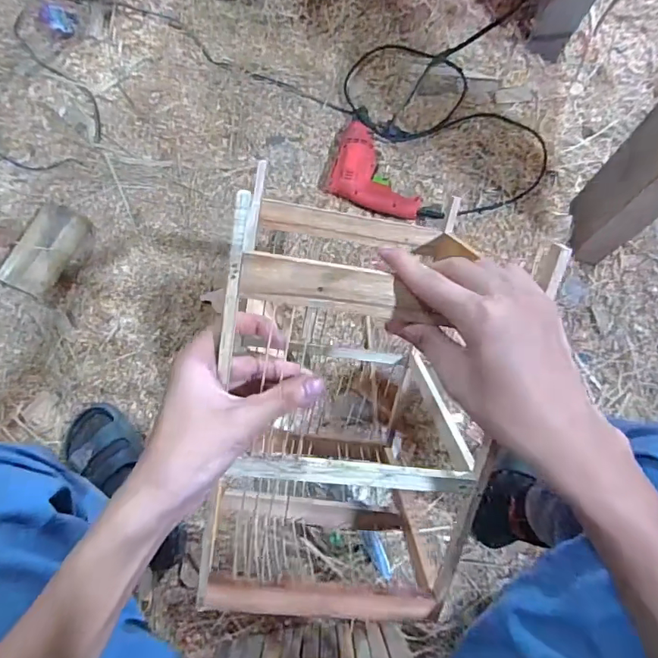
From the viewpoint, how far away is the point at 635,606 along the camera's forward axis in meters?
0.279

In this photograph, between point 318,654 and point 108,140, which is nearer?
point 318,654

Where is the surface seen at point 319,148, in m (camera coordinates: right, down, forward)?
(-0.019, -0.364, 0.936)

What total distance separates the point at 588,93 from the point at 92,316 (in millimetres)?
1079

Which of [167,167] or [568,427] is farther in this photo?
[167,167]

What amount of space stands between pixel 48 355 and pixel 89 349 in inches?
2.85

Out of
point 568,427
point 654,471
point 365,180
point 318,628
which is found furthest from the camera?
point 365,180

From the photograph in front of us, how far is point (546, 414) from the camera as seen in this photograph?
260 millimetres

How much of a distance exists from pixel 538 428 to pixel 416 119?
86.9cm

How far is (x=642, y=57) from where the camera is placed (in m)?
1.029

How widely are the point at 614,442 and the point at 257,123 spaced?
872 mm

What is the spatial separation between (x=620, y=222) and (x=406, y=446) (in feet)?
1.599

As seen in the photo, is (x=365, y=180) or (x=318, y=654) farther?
(x=365, y=180)

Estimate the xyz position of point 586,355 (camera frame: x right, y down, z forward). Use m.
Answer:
(0.452, 0.044, 0.853)

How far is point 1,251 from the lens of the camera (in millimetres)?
863

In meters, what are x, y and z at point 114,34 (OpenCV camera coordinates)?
(-0.450, -0.620, 0.959)

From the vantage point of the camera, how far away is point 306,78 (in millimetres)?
954

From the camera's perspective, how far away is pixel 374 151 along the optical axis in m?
0.906

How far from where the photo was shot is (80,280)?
85.6 centimetres

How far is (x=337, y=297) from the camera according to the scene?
307 mm

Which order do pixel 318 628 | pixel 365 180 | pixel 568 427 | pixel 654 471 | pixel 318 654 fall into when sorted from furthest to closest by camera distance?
pixel 365 180, pixel 318 628, pixel 318 654, pixel 654 471, pixel 568 427

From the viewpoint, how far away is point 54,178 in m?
0.900

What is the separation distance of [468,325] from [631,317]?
2.489 feet
